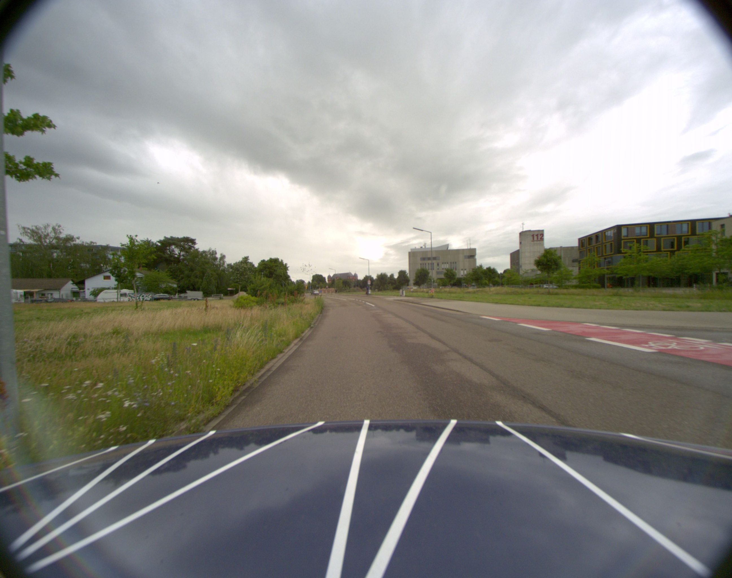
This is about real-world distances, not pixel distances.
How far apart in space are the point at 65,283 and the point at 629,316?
86048 mm

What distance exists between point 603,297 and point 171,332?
32.5m

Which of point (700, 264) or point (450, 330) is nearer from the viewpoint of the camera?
point (450, 330)

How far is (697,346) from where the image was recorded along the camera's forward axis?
6.09 metres

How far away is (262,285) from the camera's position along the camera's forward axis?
2398 cm

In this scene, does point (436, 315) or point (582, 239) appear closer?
point (436, 315)

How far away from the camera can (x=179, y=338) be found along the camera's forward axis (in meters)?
8.45

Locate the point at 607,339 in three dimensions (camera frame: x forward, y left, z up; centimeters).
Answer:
(715, -666, -133)

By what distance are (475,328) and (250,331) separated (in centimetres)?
842

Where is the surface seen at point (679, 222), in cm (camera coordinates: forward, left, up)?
(6050, -7346, 1633)

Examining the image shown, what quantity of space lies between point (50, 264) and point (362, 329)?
9521 cm

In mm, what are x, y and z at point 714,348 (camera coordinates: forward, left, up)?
(5876, -7931, -1285)

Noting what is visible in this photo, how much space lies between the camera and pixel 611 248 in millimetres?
66448

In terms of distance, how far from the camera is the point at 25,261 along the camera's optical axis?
60397 mm

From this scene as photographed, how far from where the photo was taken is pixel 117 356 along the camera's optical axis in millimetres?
5537

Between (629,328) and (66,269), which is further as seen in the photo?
(66,269)

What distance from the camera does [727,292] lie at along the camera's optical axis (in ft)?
59.3

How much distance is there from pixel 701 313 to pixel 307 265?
156 feet

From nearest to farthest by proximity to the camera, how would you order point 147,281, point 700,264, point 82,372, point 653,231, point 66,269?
point 82,372
point 700,264
point 147,281
point 653,231
point 66,269

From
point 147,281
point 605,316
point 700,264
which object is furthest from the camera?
point 147,281

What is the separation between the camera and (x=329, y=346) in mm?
7806

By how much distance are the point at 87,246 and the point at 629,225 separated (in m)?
142

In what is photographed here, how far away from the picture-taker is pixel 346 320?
14124 millimetres
